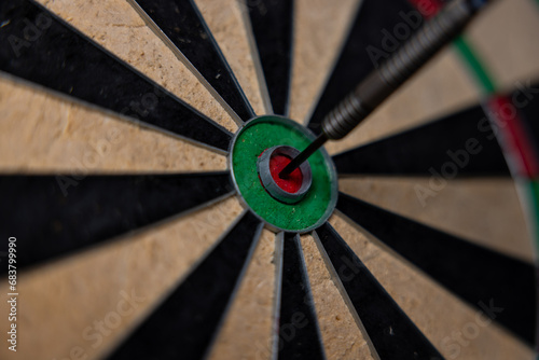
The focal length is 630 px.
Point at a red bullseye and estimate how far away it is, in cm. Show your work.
Pixel: (287, 183)
Endpoints: (264, 150), (302, 197)
Apparent size = √((302 − 264)² + (197 − 150)²) = 60 px
Physical size ≈ 1.5 cm
Depth = focal length × physical size / apparent size = 630 × 1.5 / 60 = 15.8 cm
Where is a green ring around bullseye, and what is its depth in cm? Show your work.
Pixel: (254, 189)
Endpoints: (245, 124), (319, 225)
Apparent size = √((319 − 245)² + (225 − 124)²) = 125 px
Physical size ≈ 3.1 cm
Depth = focal length × physical size / apparent size = 630 × 3.1 / 125 = 15.6 cm
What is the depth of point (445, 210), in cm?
18.0
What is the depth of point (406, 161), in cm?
18.0
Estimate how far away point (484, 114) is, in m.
0.196
